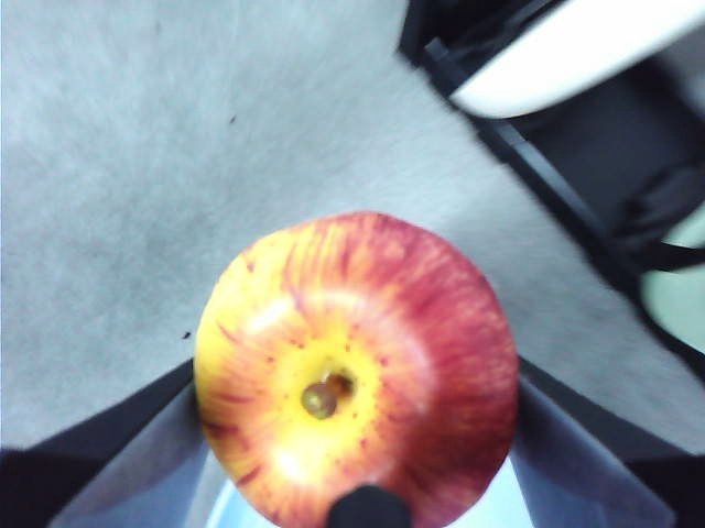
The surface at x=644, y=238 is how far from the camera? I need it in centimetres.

Around 26.3 centimetres

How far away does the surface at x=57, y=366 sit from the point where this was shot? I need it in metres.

Around 0.247 metres

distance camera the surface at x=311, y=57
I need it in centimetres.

Around 28.8 centimetres

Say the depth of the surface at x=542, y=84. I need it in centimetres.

Around 20.4 centimetres

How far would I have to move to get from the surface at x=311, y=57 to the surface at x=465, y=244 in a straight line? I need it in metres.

Around 0.140 metres

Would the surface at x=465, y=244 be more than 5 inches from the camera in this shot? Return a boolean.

True

